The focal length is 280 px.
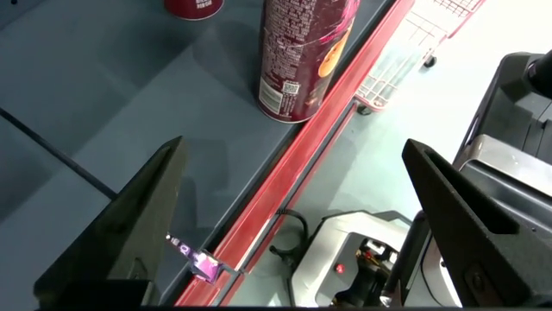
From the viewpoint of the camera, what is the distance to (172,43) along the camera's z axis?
0.289 m

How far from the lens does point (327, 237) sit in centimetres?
95.7

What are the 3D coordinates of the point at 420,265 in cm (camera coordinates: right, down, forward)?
(19.2, 13.5, 37.0)

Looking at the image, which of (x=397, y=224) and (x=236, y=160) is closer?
(x=236, y=160)

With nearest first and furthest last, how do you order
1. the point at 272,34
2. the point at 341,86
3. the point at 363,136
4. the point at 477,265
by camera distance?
the point at 477,265
the point at 272,34
the point at 341,86
the point at 363,136

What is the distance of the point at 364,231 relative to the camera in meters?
0.989

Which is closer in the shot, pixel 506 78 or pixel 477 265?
pixel 477 265

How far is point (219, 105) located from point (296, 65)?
0.321 ft

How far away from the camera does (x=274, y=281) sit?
105.7 centimetres

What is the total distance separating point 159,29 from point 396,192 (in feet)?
3.869

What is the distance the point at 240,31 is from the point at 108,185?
20.0cm

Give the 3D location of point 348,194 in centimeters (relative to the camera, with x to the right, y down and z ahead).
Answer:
(31.3, 13.9, 120.0)

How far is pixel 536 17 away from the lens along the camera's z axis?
172.5 centimetres

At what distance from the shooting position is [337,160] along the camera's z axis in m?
1.242

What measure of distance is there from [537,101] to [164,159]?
0.573 metres

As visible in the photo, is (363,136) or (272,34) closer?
(272,34)

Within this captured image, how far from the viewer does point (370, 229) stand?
0.994m

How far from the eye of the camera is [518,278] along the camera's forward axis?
0.070m

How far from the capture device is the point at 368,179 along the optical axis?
4.056 feet

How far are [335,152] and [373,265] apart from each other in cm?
48.7

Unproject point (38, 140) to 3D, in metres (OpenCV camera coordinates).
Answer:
(-0.201, -0.019, 0.242)

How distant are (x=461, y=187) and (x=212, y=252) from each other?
18.1cm

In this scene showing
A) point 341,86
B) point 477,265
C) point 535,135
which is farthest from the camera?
point 535,135
